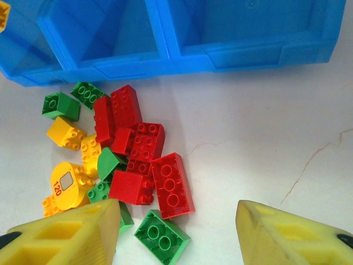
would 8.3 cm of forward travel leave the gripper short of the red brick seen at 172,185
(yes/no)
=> yes
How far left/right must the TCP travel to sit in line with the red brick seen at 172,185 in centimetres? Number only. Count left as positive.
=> +0.6
